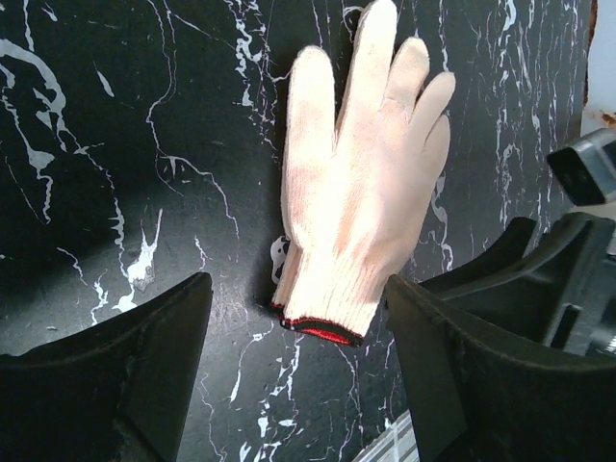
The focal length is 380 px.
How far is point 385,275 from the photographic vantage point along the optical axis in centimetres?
25.0

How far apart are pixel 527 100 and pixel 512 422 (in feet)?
1.505

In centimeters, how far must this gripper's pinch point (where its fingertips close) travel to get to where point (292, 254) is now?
6.7

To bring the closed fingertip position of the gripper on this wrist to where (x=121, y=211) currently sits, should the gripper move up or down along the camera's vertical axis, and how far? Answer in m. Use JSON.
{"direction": "up", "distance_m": 0.029}

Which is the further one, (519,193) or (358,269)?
(519,193)

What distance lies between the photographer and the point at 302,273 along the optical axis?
0.692ft

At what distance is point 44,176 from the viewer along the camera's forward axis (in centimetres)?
14.4

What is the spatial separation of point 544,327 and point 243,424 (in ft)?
0.584

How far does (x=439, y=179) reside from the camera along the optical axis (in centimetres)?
32.5

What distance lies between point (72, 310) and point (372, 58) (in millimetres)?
215

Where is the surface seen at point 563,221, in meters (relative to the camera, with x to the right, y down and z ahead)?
(0.144, -0.007, 0.204)

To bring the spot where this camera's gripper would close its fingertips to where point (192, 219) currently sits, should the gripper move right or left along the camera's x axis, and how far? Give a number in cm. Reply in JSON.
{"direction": "left", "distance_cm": 5.2}

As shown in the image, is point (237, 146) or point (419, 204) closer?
point (237, 146)

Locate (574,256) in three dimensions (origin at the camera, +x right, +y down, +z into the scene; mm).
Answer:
(143, 11, 194)

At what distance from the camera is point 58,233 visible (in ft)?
0.491

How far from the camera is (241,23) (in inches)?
7.36

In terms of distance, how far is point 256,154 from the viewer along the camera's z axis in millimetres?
204

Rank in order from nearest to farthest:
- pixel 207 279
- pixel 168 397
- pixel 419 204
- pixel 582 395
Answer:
pixel 582 395
pixel 168 397
pixel 207 279
pixel 419 204

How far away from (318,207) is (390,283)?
3.01 inches

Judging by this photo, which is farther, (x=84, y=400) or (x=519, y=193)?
(x=519, y=193)

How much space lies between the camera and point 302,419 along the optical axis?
0.258 meters

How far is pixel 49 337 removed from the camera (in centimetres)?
15.3

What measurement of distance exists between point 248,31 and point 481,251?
0.326m

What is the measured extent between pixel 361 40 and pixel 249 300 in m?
0.169

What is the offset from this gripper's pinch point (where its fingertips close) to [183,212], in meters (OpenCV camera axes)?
(-0.056, -0.029, 0.033)

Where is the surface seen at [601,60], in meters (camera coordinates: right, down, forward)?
(0.461, -0.268, 0.573)

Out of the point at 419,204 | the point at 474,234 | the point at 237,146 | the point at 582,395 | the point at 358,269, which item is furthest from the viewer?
the point at 474,234
